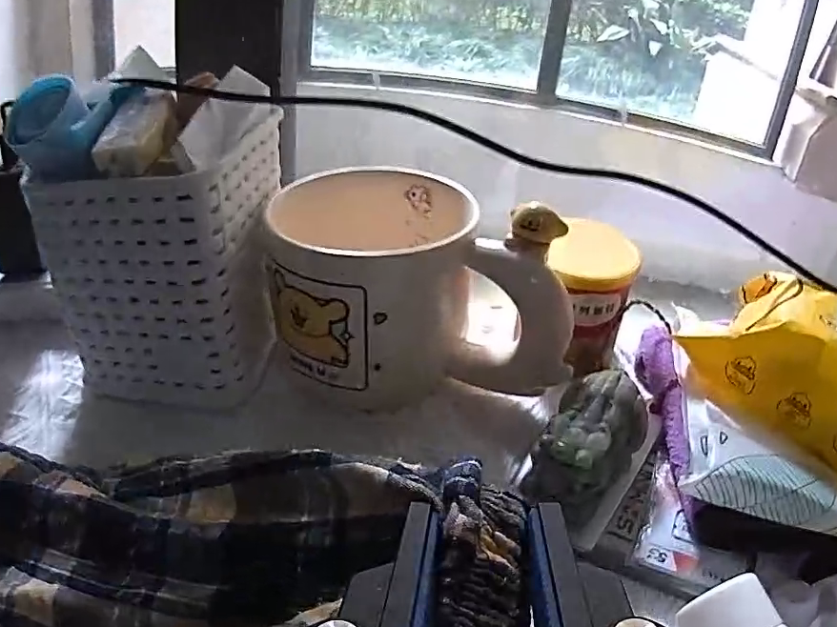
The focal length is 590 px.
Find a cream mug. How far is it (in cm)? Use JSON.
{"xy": [406, 277], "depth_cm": 22.1}
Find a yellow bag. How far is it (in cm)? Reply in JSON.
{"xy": [804, 363], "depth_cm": 20.7}
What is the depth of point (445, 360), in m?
0.26
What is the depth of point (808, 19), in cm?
140.2
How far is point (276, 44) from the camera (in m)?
0.28
